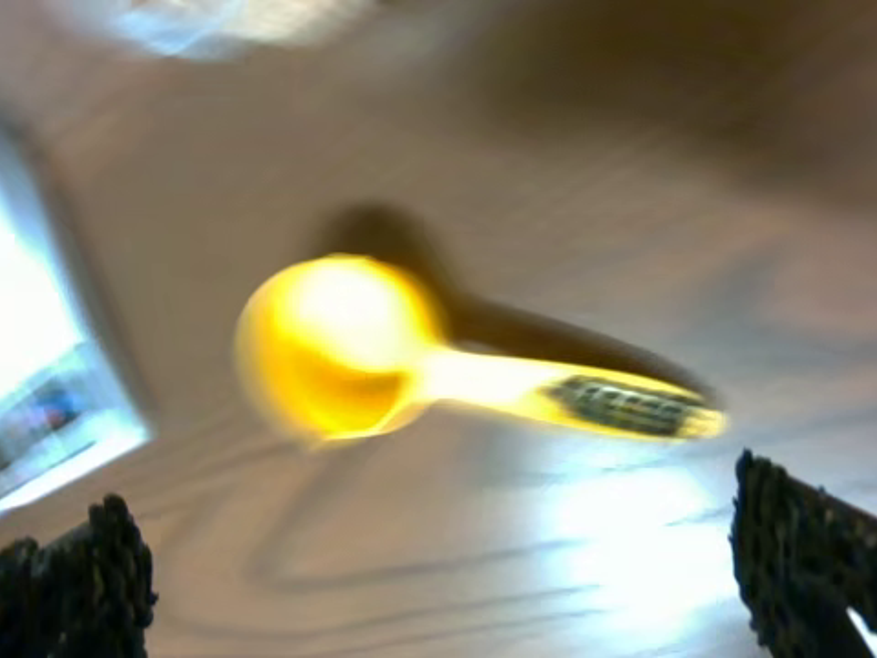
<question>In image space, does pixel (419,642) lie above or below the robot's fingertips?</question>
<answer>below</answer>
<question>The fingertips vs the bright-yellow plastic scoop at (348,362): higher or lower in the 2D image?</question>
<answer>lower</answer>
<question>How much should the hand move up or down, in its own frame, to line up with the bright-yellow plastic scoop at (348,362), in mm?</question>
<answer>down: 44 mm</answer>
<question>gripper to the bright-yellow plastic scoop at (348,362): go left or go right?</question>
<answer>left</answer>
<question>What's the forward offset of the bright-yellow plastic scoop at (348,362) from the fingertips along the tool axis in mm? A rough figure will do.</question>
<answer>~144 mm</answer>
